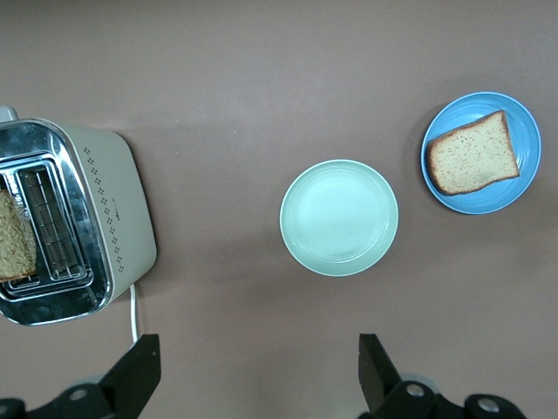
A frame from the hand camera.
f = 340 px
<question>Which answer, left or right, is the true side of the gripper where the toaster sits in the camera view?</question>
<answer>left</answer>
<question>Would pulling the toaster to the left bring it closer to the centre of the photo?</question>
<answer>no</answer>
